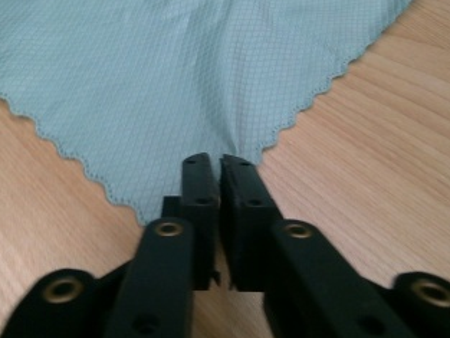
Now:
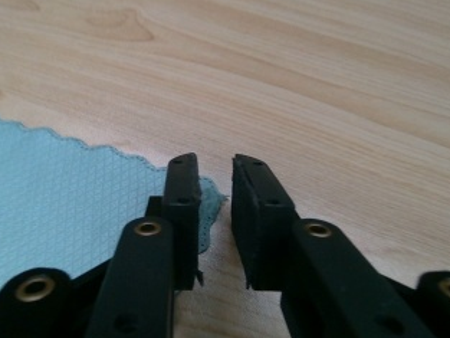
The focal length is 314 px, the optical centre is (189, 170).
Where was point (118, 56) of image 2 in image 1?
out of view
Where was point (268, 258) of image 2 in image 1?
on the gripper
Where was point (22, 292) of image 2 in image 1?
on the gripper
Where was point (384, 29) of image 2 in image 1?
out of view
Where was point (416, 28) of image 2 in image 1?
out of view
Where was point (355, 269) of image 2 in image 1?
on the gripper
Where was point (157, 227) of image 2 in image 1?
on the gripper
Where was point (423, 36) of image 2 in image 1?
out of view
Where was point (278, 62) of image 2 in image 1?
out of view
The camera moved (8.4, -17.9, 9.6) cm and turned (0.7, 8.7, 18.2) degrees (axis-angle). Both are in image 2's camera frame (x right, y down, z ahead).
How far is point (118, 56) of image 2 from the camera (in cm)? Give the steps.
Same point in image 1: out of view, so can't triangulate
Depth ≈ 15.3 cm
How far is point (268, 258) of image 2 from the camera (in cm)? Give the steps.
Same point in image 1: it moves with the camera, so can't triangulate
Depth ≈ 7.5 cm
